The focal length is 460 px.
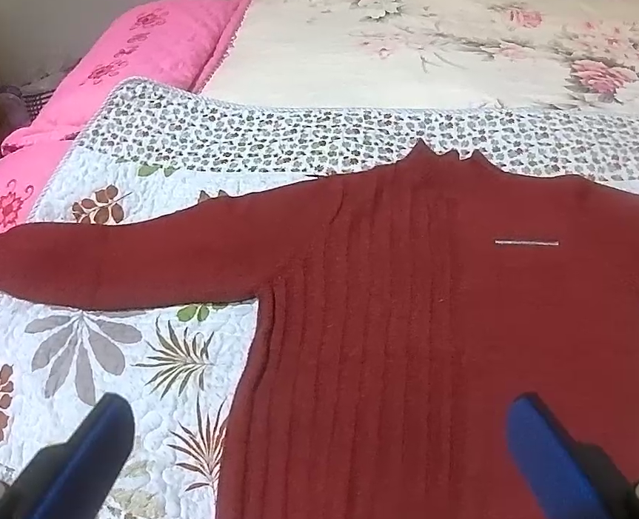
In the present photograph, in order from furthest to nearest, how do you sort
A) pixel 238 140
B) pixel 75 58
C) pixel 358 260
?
1. pixel 75 58
2. pixel 238 140
3. pixel 358 260

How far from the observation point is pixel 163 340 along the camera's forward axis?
0.454 m

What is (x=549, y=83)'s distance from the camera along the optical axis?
67.6 cm

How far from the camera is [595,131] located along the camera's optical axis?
553mm

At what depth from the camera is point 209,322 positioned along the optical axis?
0.473 m

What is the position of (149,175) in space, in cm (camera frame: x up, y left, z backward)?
(12.0, 23.9, -60.5)

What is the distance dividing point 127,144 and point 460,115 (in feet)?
1.625

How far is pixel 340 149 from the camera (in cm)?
61.2

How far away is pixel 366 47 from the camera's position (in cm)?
81.1

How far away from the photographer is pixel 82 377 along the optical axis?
41.8 centimetres

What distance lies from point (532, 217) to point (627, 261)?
5.17 inches

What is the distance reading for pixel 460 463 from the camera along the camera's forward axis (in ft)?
1.152

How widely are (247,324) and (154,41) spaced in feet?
2.195

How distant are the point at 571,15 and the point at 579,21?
0.040 m

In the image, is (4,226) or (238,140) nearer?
(4,226)

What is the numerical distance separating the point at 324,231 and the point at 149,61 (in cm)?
51.7

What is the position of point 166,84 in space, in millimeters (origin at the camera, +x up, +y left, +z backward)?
(302, 260, -709)

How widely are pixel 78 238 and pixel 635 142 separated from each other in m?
0.771

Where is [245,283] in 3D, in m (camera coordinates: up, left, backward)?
(-0.026, 0.080, -0.491)

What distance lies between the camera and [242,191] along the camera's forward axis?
0.581m

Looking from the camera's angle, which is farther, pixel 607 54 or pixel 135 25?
pixel 135 25

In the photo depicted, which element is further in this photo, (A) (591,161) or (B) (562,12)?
(B) (562,12)

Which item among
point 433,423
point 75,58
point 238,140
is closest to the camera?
point 433,423
